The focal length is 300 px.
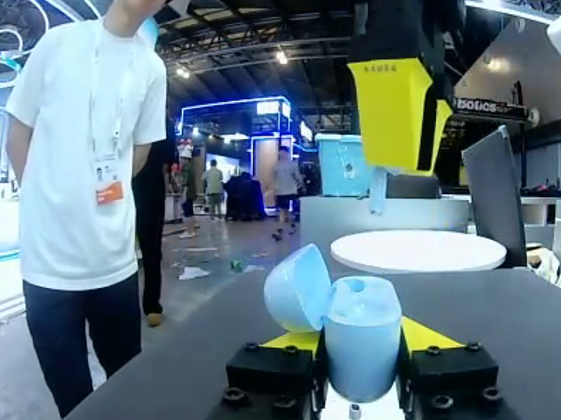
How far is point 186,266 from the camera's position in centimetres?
312.3

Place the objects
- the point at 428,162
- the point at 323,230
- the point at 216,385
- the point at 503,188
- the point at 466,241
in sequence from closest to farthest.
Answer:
the point at 428,162 → the point at 216,385 → the point at 503,188 → the point at 466,241 → the point at 323,230

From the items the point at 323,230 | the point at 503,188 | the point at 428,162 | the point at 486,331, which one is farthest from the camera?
the point at 323,230

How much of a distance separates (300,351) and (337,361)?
15 millimetres

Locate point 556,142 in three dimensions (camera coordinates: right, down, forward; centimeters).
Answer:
(508.7, -133.6, 375.3)

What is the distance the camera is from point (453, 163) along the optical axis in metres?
5.318

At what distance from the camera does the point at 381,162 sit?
0.335 ft

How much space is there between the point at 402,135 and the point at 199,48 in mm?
6763

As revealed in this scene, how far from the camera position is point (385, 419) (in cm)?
18.9

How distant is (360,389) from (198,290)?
2525 millimetres

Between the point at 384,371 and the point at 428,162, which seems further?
the point at 428,162

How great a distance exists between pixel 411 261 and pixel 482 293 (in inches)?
12.95

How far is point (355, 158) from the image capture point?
1464mm

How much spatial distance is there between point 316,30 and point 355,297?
6.266m

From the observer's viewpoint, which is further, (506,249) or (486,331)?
(506,249)

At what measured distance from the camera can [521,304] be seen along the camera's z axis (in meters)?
0.353

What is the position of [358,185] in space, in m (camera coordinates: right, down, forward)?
(0.396, -0.128, 1.485)

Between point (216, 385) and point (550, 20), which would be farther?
point (550, 20)

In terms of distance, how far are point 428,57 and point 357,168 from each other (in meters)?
1.437

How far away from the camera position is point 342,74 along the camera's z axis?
19.466 feet

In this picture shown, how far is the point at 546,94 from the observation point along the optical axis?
337.2 cm

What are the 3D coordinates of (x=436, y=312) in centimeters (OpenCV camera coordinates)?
(23.1, 16.2, 39.4)

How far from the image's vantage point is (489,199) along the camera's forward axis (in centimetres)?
98.4
